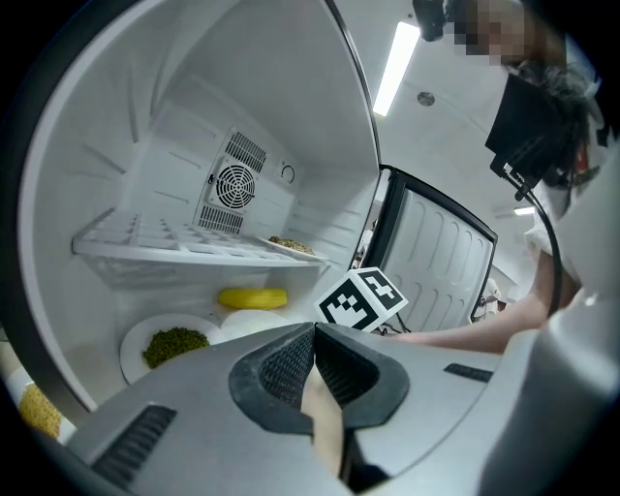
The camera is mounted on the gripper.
point [226, 215] vs point [391, 143] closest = point [226, 215]
point [396, 196] depth (from camera) = 284 millimetres
point [337, 187] z-depth = 338 millimetres
distance between point [434, 215] and point [285, 362] = 405 millimetres
distant one of point [285, 362], point [434, 215] = point [434, 215]
camera-to-point [400, 253] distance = 298 millimetres
